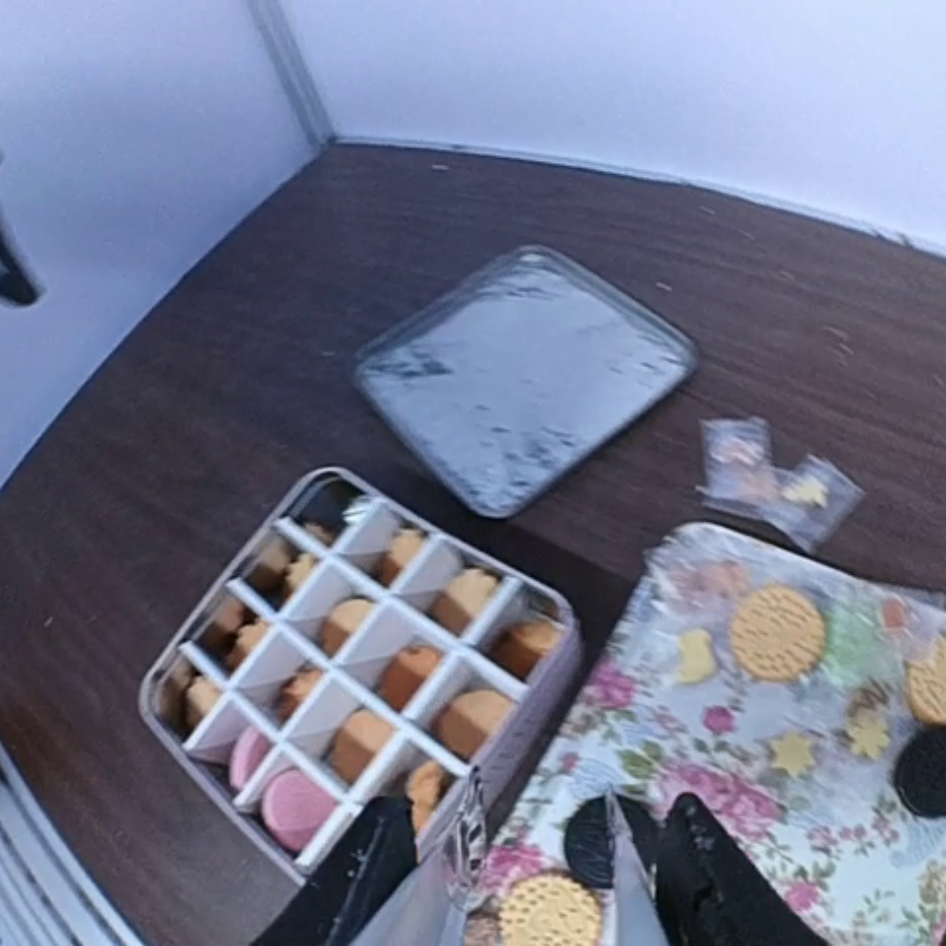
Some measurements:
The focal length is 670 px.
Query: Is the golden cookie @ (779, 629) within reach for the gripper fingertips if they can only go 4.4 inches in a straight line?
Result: No.
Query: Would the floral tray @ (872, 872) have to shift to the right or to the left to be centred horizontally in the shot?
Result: Left.
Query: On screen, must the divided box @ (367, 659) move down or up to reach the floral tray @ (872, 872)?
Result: Down.
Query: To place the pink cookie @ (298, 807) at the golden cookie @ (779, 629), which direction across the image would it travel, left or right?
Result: Right.
